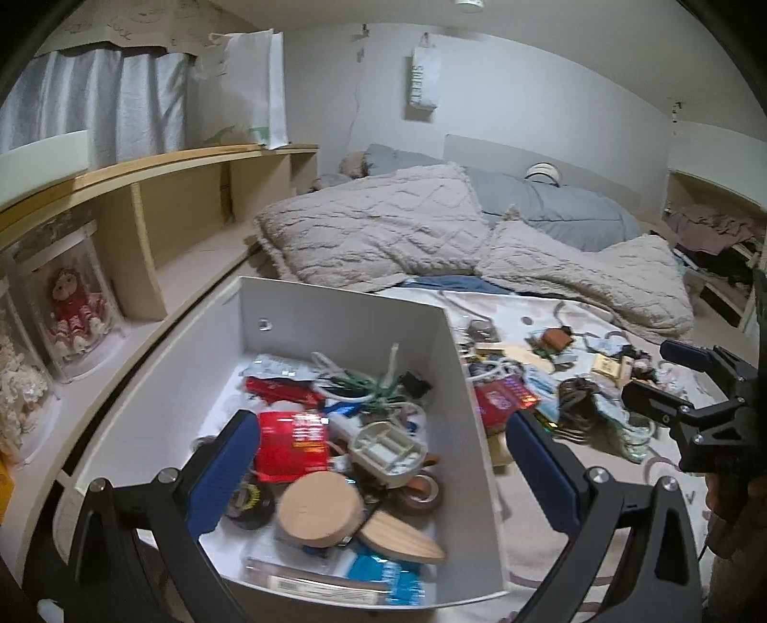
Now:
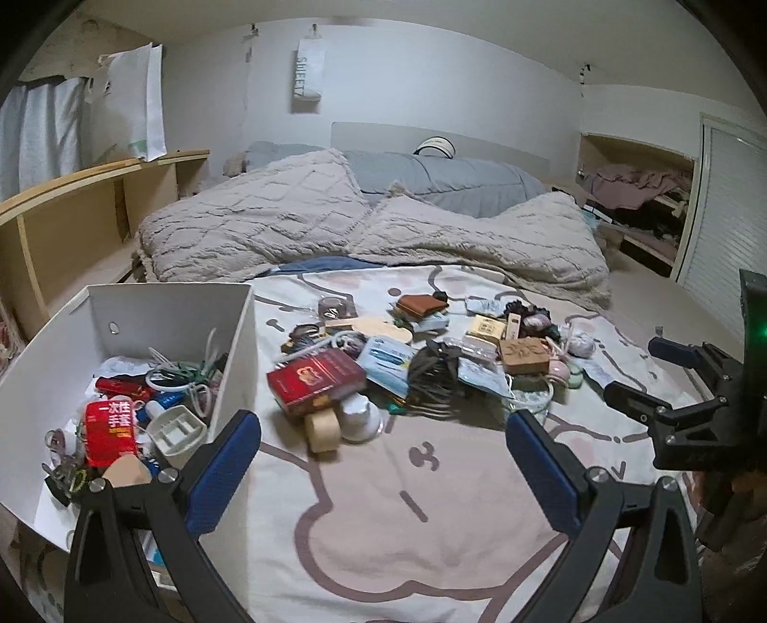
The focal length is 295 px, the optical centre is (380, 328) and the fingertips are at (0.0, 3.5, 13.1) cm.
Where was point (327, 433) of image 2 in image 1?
[506, 451]
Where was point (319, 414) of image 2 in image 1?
[501, 434]
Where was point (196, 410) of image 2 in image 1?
[397, 427]
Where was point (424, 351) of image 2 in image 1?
[569, 383]
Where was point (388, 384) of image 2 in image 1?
[545, 410]
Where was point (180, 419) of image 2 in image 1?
[384, 435]
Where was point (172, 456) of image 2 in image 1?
[392, 476]
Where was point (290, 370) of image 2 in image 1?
[480, 393]
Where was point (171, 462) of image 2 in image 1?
[390, 482]
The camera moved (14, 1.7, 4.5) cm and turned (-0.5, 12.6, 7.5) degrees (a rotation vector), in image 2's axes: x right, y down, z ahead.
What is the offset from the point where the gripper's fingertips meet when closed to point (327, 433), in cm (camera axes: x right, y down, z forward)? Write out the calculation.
Match in image 1: (506, 451)
Lens distortion: too large to triangulate
Estimated depth ≈ 25.8 cm
Right of the camera ≈ -4.9 cm
Down from the camera ≈ 9.6 cm
From the fingertips = (right, down, depth) - fingertips = (-4.9, 9.6, 25.8) - (0.0, 3.5, 13.1) = (-4.9, 6.1, 12.7) cm
Between the fingers? no
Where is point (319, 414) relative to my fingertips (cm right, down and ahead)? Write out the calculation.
Match in image 1: (501, 434)
Lens distortion: too large to triangulate
Estimated depth ≈ 26.6 cm
Right of the camera ≈ -5.8 cm
Down from the camera ≈ 8.0 cm
From the fingertips = (right, down, depth) - fingertips = (-5.8, 8.0, 26.6) - (0.0, 3.5, 13.1) = (-5.8, 4.5, 13.5) cm
Between the fingers? no
